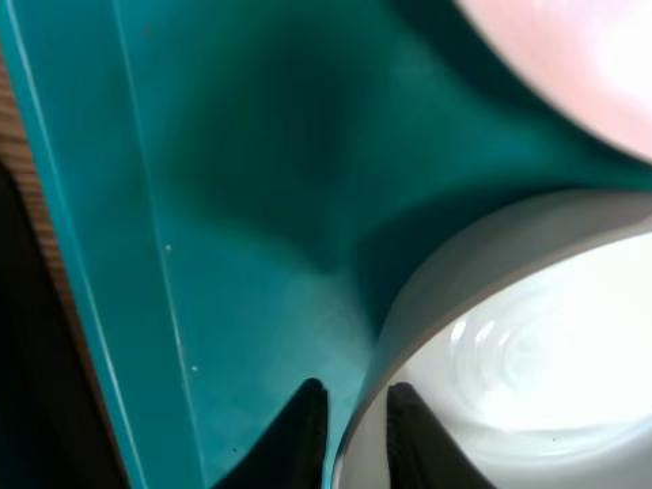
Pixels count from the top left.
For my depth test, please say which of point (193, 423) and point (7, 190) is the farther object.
Point (193, 423)

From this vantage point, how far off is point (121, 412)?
Approximately 0.124 metres

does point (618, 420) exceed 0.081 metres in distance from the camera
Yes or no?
Yes

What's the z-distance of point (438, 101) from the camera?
Approximately 0.097 metres

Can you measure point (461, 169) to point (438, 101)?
Approximately 0.017 metres

